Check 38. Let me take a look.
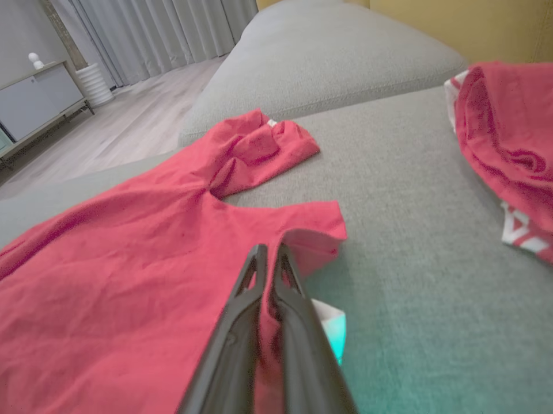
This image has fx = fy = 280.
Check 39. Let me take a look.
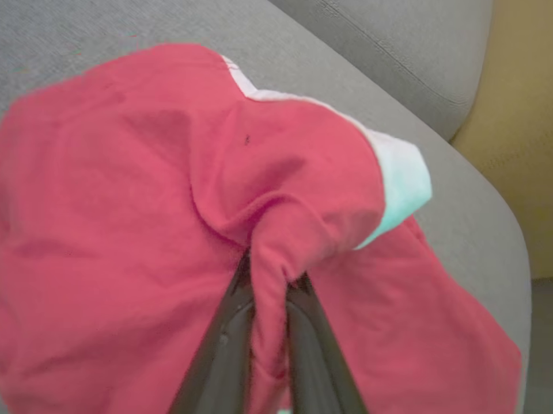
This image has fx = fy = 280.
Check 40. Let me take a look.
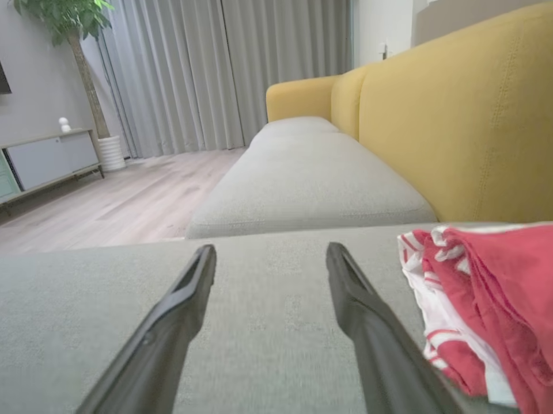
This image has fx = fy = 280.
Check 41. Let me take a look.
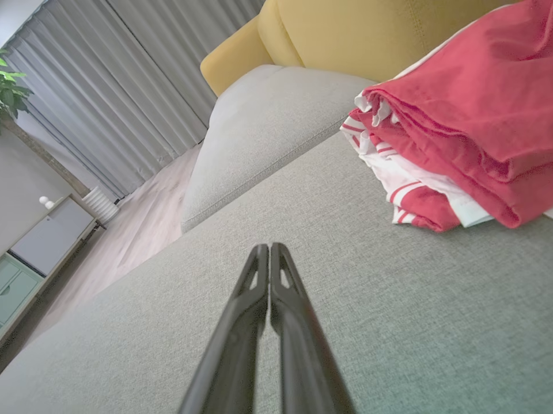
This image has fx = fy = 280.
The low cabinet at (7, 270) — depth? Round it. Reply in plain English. The distance between the camera and the low cabinet at (7, 270) comes out to 1.81 m.
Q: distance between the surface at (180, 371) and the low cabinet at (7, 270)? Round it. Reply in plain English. The surface at (180, 371) and the low cabinet at (7, 270) sit about 2.42 m from each other.
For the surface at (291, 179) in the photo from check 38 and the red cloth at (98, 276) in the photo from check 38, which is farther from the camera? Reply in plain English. Given the surface at (291, 179) in the photo from check 38 and the red cloth at (98, 276) in the photo from check 38, the farther one from the lens is the surface at (291, 179) in the photo from check 38.
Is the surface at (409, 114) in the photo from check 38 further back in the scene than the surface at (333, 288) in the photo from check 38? Yes
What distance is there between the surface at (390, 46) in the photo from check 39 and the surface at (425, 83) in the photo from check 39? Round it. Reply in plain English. A straight line from the surface at (390, 46) in the photo from check 39 to the surface at (425, 83) in the photo from check 39 would be 0.07 m long.
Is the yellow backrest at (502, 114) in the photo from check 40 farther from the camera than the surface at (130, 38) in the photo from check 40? No
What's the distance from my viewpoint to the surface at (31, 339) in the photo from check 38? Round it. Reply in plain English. The range from the camera to the surface at (31, 339) in the photo from check 38 is 0.12 m.
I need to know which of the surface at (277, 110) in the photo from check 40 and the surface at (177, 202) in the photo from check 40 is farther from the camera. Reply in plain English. Ranking the surface at (277, 110) in the photo from check 40 and the surface at (177, 202) in the photo from check 40 by depth, the farther comes out as the surface at (277, 110) in the photo from check 40.
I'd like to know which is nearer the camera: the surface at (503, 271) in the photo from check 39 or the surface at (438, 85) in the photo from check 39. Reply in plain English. Depth-wise, of the surface at (503, 271) in the photo from check 39 and the surface at (438, 85) in the photo from check 39, the nearer is the surface at (503, 271) in the photo from check 39.
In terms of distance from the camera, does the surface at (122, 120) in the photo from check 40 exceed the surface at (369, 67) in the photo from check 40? Yes
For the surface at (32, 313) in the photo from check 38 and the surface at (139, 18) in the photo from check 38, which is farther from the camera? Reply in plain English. Between the surface at (32, 313) in the photo from check 38 and the surface at (139, 18) in the photo from check 38, the object deeper in the scene is the surface at (139, 18) in the photo from check 38.
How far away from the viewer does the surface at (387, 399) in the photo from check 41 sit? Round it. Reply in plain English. The surface at (387, 399) in the photo from check 41 lies at roughly 0.13 m from the camera.
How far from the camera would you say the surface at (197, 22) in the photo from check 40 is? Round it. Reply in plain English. The surface at (197, 22) in the photo from check 40 lies at roughly 3.29 m from the camera.
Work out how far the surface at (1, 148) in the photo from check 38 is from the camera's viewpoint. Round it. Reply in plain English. The surface at (1, 148) in the photo from check 38 lies at roughly 1.79 m from the camera.
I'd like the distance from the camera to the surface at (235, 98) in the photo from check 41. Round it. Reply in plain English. The photo places the surface at (235, 98) in the photo from check 41 at a depth of 1.56 m.
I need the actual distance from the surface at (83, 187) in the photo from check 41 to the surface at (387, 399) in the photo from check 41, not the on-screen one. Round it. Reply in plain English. The real-world distance between the surface at (83, 187) in the photo from check 41 and the surface at (387, 399) in the photo from check 41 is approximately 3.72 m.
